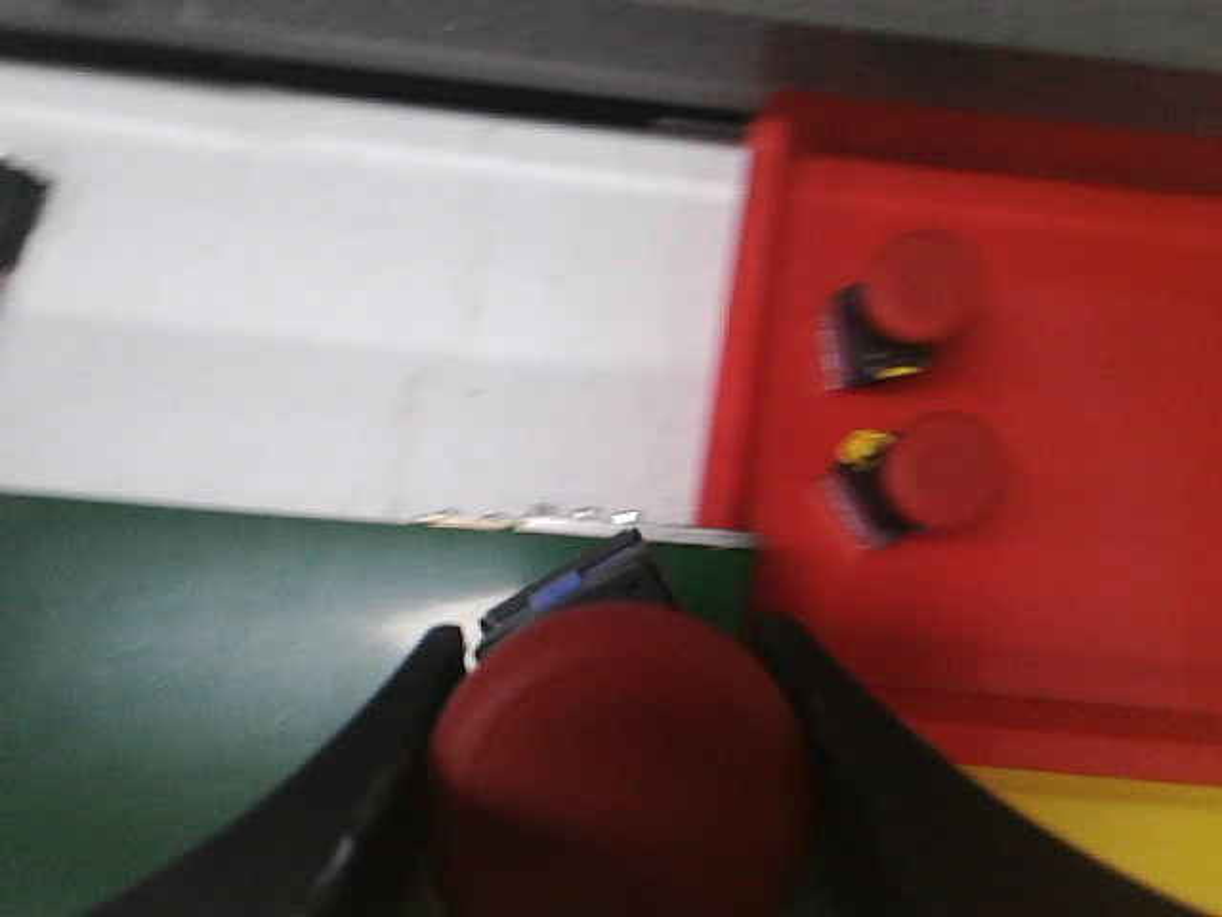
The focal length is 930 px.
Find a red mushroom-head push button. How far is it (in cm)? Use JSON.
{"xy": [615, 765], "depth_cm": 8.1}
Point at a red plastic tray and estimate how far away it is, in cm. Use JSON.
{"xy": [1108, 556], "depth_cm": 36.1}
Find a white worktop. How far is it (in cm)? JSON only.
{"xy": [363, 325], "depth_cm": 38.2}
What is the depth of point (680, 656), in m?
0.09
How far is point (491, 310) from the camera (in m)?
0.38
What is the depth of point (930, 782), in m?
0.08
